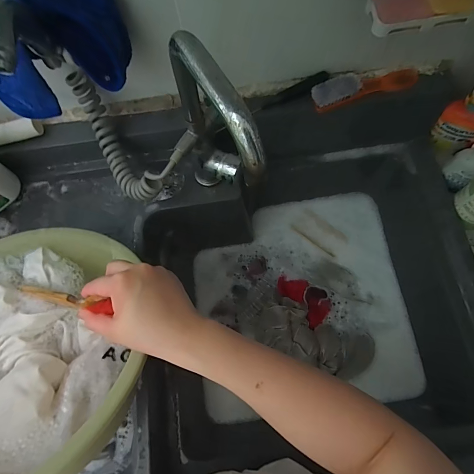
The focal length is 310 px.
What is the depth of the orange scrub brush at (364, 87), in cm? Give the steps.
Edges: (312, 99), (416, 70)
Actual size across the line of sight ≈ 18.4 cm
Size in pixels = sqrt((416 - 312)^2 + (99 - 70)^2) = 108 px
Distance from the camera = focal length * actual size / size in pixels = 310 * 18.4 / 108 = 52.8 cm
